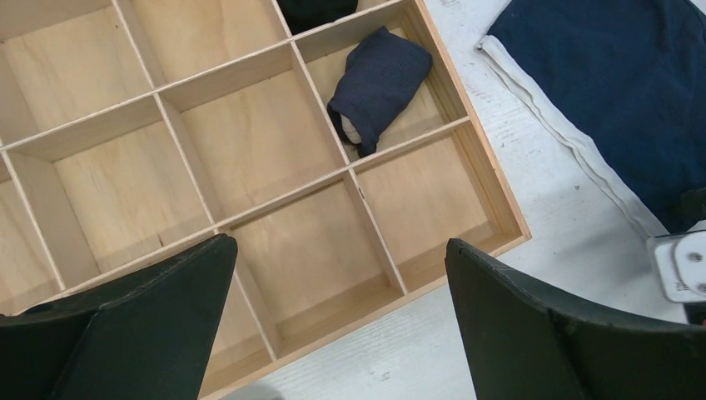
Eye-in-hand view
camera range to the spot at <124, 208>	0.30 m
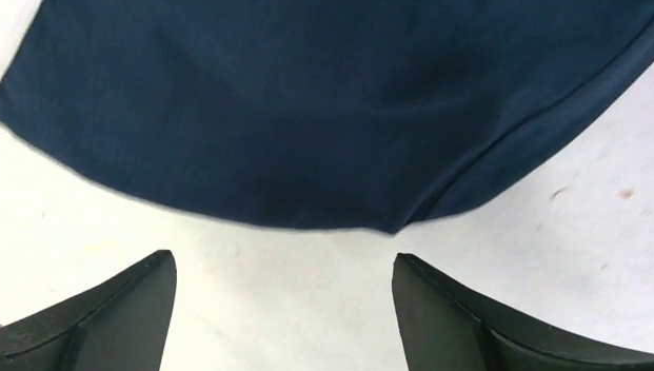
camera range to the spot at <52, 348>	0.07 m
